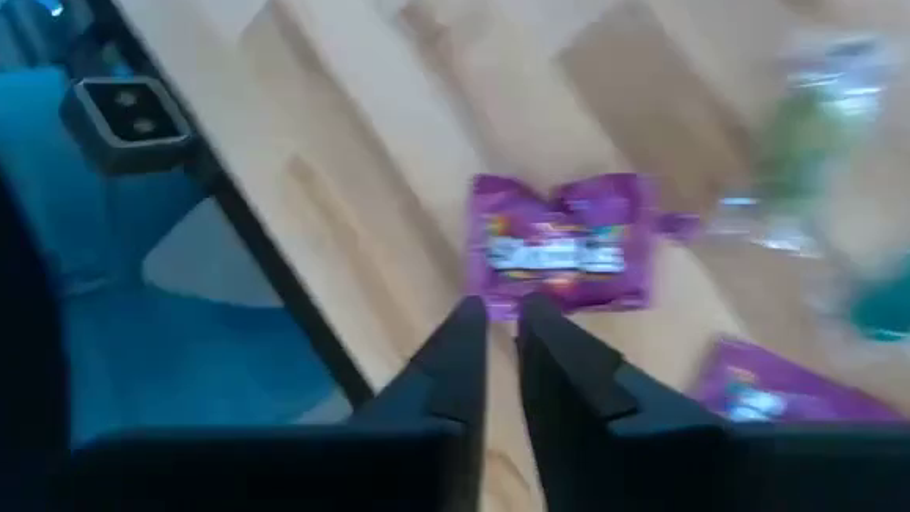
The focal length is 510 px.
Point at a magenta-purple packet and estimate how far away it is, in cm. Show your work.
Position in the image: (565, 245)
Opposite edges: (582, 181), (582, 308)
Span in the image = 308 − 181 = 127 px
Real span ≈ 5.2 cm
Distance = focal length × real span ÷ span in the image = 510 × 5.2 ÷ 127 = 20.9 cm
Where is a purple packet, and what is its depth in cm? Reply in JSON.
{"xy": [753, 387], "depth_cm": 20.3}
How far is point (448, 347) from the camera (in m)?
0.08
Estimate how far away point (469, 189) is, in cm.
23.9
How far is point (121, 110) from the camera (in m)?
0.26
